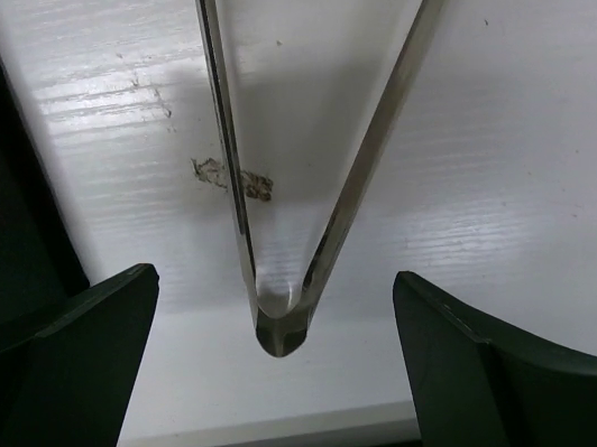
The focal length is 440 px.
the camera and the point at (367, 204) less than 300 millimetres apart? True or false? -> True
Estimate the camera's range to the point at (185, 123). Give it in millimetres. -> 157 millimetres.
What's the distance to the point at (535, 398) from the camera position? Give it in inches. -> Depth: 2.4 inches.
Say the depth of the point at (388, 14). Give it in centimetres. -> Looks like 14.5 centimetres.
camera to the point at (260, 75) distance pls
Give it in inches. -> Close to 6.0 inches.
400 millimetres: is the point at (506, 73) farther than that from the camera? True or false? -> False
